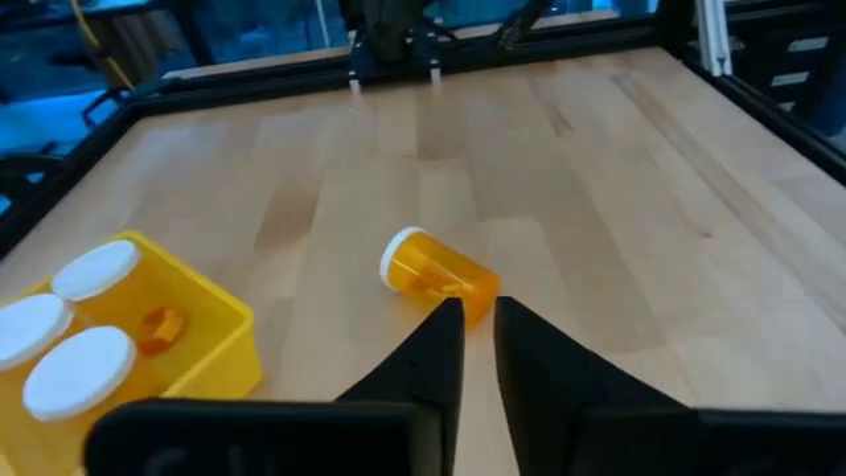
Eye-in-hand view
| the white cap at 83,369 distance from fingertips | 7.8 in |
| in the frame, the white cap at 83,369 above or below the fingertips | below |
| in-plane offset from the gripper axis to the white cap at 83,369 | left: 6.8 in; down: 2.7 in |
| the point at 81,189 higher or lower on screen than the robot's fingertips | higher |
